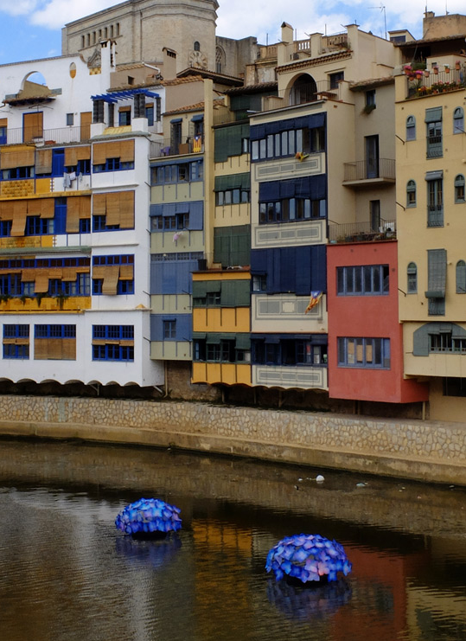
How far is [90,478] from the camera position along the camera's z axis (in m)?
36.8

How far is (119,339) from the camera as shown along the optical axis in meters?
44.9

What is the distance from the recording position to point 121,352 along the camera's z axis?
4478 cm

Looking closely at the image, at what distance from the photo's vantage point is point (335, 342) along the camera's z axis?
1464 inches

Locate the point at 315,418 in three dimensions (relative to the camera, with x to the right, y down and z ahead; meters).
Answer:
(3.05, 3.63, 36.25)

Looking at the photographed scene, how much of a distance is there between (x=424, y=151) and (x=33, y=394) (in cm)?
2346

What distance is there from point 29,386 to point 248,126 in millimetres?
17785

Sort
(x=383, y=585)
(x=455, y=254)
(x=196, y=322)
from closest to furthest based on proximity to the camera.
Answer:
(x=383, y=585), (x=455, y=254), (x=196, y=322)

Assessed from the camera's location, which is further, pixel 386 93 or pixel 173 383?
pixel 173 383

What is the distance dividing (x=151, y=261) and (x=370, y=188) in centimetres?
1171

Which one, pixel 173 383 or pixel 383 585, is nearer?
pixel 383 585

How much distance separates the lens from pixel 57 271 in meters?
47.0

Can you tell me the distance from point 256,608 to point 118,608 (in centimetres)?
301

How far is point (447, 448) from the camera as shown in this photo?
31.8 meters

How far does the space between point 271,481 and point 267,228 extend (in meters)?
10.8

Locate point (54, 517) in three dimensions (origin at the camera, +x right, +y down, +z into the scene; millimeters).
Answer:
(-5564, 6132, 30650)

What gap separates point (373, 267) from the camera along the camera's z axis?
3616 centimetres

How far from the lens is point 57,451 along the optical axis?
42.6 m

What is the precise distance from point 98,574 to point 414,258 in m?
16.6

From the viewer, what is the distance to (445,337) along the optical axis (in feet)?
111

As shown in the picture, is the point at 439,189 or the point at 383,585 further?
the point at 439,189

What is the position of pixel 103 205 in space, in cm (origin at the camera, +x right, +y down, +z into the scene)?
(-602, -535, 4554)

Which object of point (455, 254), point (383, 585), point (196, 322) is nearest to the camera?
point (383, 585)
